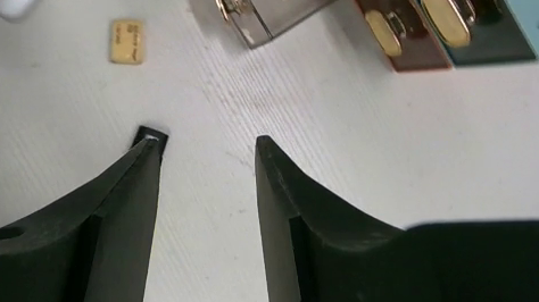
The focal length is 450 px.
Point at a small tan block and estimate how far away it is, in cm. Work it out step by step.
Pixel: (127, 32)
Edges: (127, 21), (127, 64)
Apparent size = 64 − 21 = 43 px
Real size ≈ 3.2 cm
Depth = focal length × real size / apparent size = 450 × 3.2 / 43 = 33.5 cm
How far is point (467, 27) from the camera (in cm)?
25.8
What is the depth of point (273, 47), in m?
0.367
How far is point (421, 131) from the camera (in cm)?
38.8
